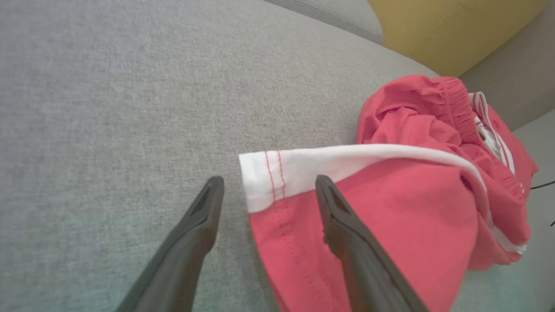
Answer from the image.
**Question:** How far away from the viewer does the yellow cushion near (441, 19) sit? In meters, please.
**Answer:** Close to 0.583m.

**Question:** Point (315, 105) vs point (344, 80): is the first one farther from the camera? Reply YES or NO.
**Answer:** NO

**Question:** Estimate the camera's range to point (240, 223). In meters, please.
**Answer:** Maybe 0.116m.

**Question:** I'd like the distance from the camera to point (187, 64). In meters, please.
**Answer:** Point (187, 64) sits about 0.153m away.

**Question:** depth from camera for point (433, 131)
In meters, please.
**Answer:** Roughly 0.173m.

**Question:** Where along the depth axis is point (336, 236), counting from the camera? In meters, please.
**Answer:** Point (336, 236) sits about 0.079m away.

**Question:** Less than 0.4m between the lens and point (364, 96)? Reply YES or NO.
**Answer:** YES

**Question:** In three-dimensional space, how far apart are point (344, 80) and the yellow cushion near (441, 19)? In meters, please.
**Answer:** Roughly 0.544m in a straight line.

